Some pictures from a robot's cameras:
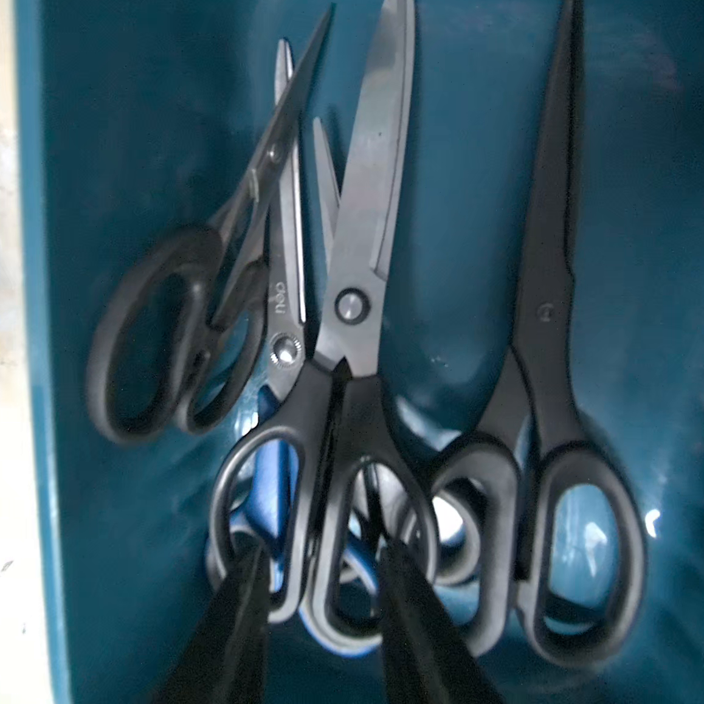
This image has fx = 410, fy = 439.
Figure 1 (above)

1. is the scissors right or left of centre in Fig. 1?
left
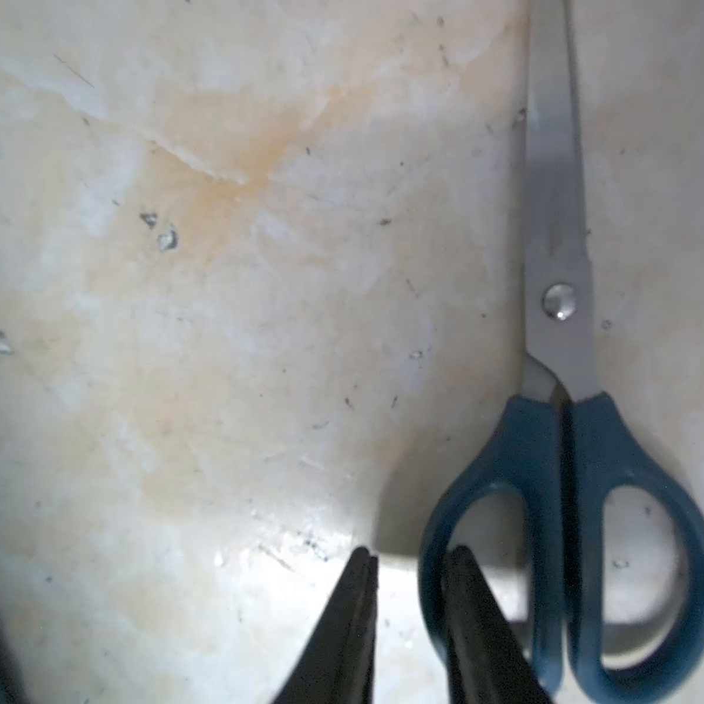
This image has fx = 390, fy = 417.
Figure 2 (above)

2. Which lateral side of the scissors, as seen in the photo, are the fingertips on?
left
